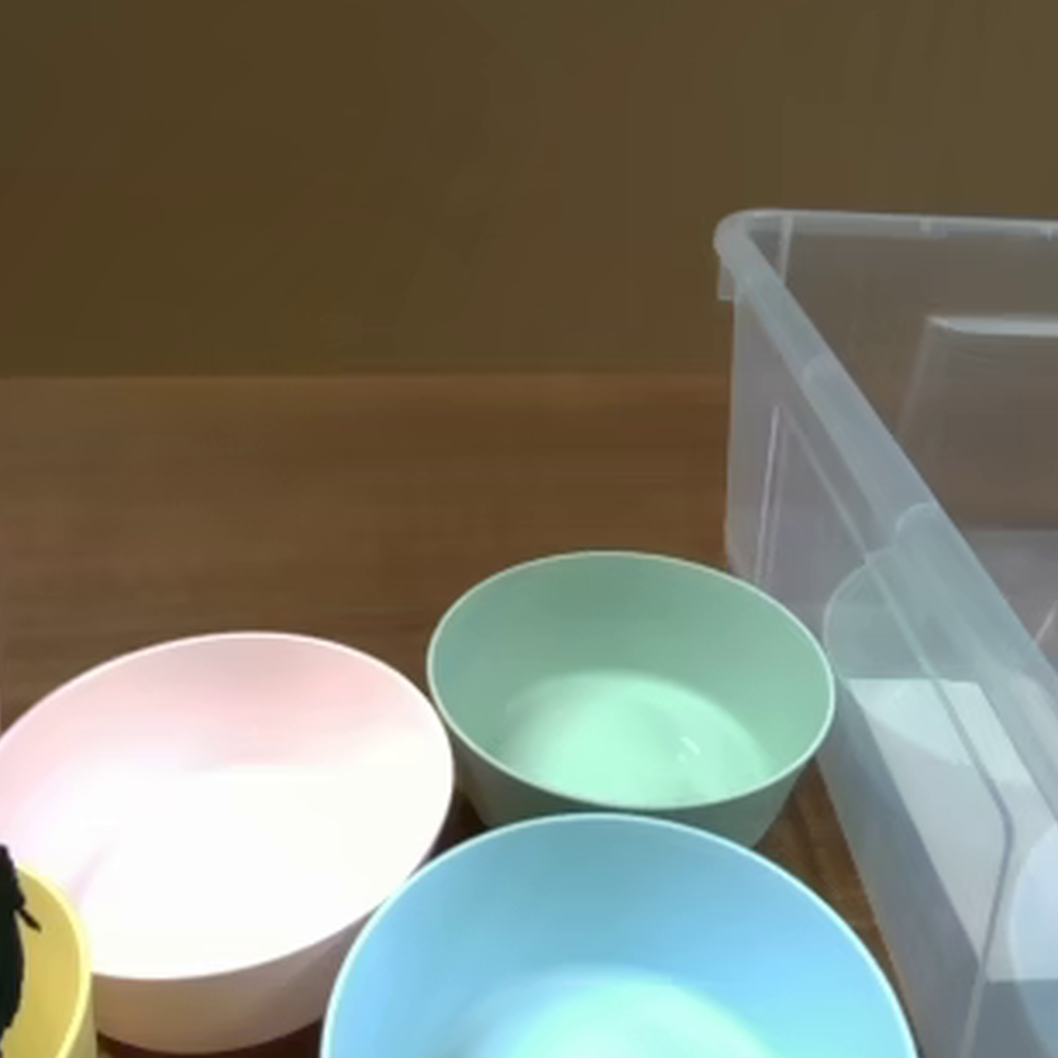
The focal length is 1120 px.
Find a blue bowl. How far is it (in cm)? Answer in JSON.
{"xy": [604, 973], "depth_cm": 27.8}
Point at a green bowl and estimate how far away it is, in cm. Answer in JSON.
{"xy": [635, 694], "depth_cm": 38.3}
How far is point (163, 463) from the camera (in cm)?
51.4
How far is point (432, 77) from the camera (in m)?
0.541
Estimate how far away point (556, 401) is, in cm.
59.6
